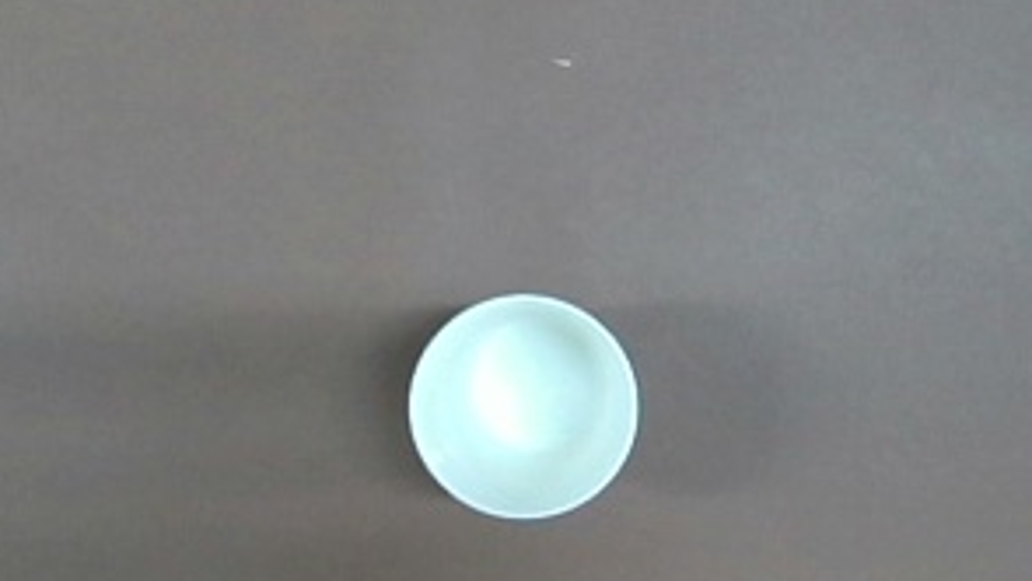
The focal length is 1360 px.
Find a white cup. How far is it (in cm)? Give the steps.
Pixel: (522, 386)
Endpoints: (445, 487), (603, 328)
Apparent span = sqrt((603 - 445)^2 + (487 - 328)^2) = 224 px
True span: about 7.7 cm
Distance = focal length * true span / apparent span = 1360 * 7.7 / 224 = 46.8 cm
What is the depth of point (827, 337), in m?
0.53
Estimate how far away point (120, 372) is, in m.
0.54
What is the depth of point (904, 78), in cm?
51.5
